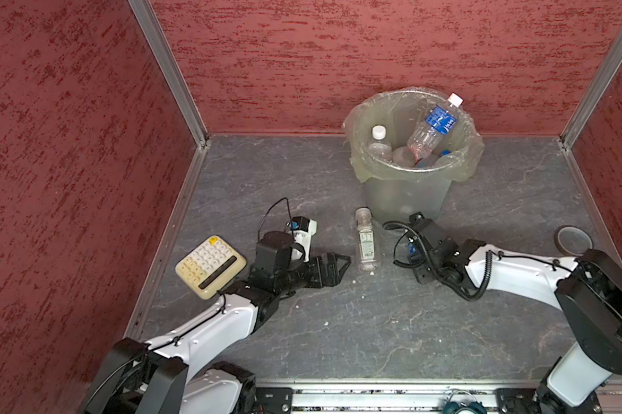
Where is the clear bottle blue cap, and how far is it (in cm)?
(425, 164), 94.4 cm
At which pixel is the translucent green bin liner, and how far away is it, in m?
(394, 135), 1.030 m
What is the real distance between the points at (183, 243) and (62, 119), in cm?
41.9
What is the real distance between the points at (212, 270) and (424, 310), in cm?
51.7
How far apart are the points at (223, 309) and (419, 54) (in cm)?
77.6
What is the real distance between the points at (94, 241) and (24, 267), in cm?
15.6
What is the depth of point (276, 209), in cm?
107.0
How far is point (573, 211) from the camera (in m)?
1.059
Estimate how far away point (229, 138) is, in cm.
124.5
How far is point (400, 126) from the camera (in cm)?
99.5
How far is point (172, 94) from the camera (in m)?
1.112
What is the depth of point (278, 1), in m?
0.923
